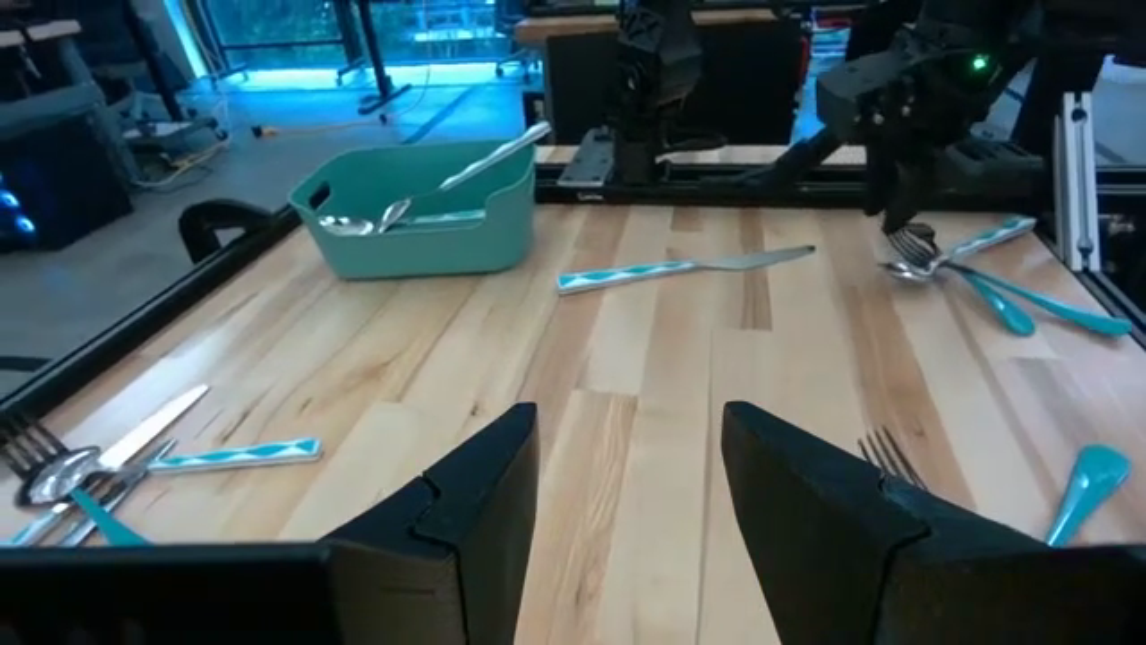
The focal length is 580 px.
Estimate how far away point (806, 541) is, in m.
0.076
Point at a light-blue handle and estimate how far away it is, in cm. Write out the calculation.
Position in the image: (296, 450)
Endpoints: (149, 467), (321, 448)
Size in the image = √((321 - 149)² + (467 - 448)²) = 173 px
True size ≈ 10.4 cm
Depth = focal length · true size / size in the image = 580 · 10.4 / 173 = 34.9 cm
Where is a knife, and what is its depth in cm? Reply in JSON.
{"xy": [162, 420], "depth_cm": 38.0}
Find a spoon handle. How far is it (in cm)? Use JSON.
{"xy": [543, 128], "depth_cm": 54.7}
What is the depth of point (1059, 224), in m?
0.471
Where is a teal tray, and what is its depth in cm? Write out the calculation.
Position in the image: (462, 232)
Endpoints: (302, 216), (533, 204)
Size in the image = √((533 - 302)² + (216 - 204)²) = 231 px
True size ≈ 19.3 cm
Depth = focal length · true size / size in the image = 580 · 19.3 / 231 = 48.5 cm
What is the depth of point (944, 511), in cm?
6.5
